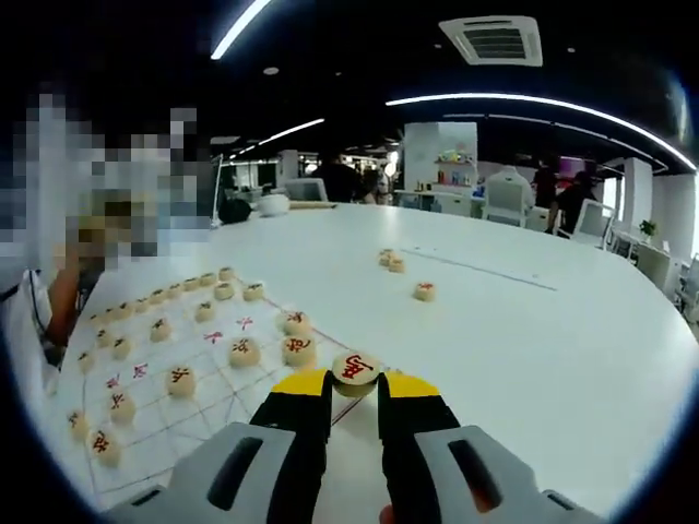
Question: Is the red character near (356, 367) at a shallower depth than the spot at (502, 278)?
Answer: yes

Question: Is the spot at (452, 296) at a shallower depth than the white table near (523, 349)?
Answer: no

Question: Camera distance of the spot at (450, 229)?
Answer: 61.0 cm

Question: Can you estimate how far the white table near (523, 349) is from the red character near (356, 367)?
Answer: 16.0 cm

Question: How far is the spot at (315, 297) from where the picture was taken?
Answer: 26.5 cm

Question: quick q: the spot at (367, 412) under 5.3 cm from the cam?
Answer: no

